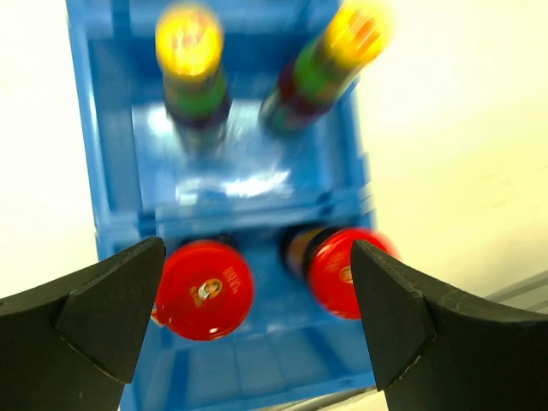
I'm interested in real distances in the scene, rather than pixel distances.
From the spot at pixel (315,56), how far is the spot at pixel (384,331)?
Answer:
16.8 cm
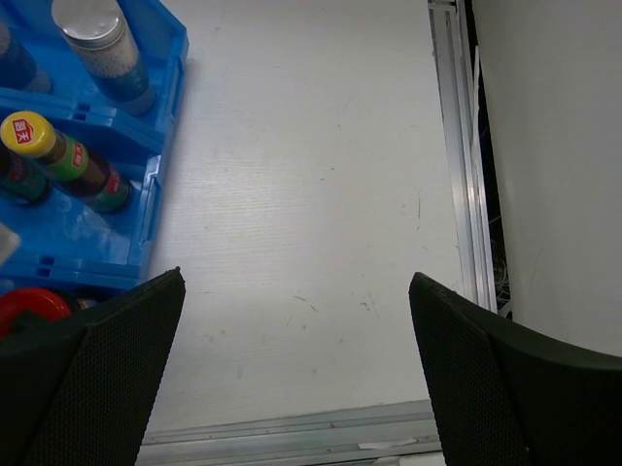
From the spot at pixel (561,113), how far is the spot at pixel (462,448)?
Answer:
52.0 cm
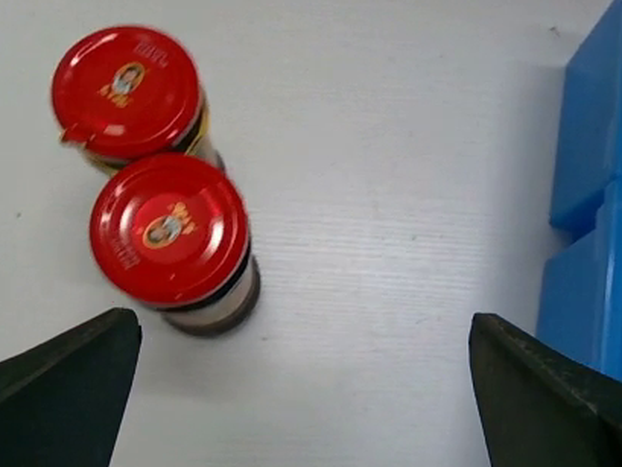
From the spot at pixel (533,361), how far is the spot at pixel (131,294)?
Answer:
17.8 cm
